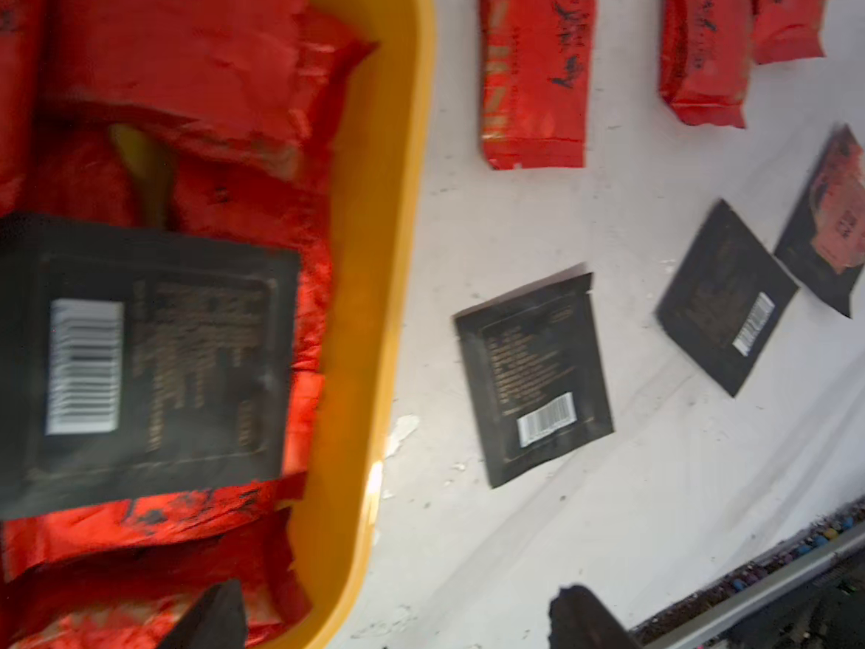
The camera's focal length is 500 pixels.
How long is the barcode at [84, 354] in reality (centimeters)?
3.6cm
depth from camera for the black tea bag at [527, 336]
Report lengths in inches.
9.8in
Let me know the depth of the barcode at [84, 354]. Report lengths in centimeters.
14.0cm
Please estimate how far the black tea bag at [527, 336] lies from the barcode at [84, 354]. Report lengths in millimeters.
187mm
